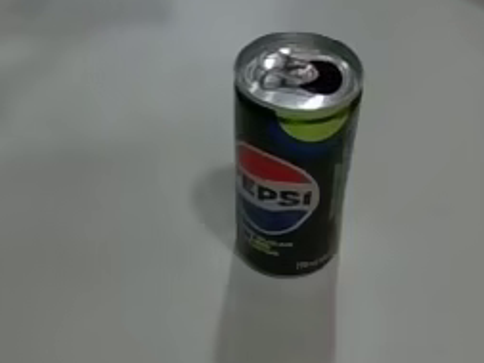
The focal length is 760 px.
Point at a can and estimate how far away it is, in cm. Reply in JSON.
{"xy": [295, 113], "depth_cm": 28.4}
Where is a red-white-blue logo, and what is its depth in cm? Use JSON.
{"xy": [266, 193], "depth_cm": 31.8}
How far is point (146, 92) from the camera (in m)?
0.44
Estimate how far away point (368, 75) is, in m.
0.47
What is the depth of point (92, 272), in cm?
35.5
